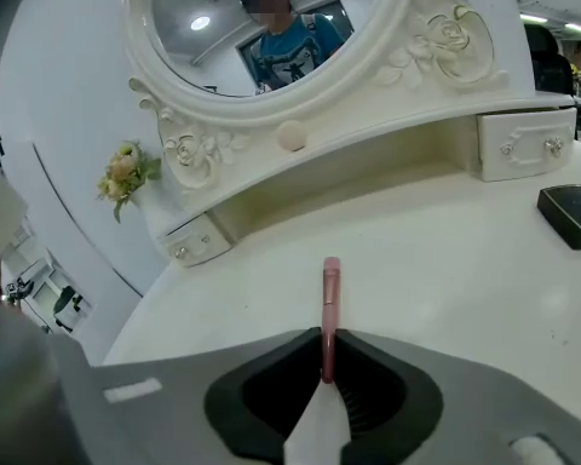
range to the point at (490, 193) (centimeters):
12
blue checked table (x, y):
no blue checked table in this image
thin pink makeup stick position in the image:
(331, 305)
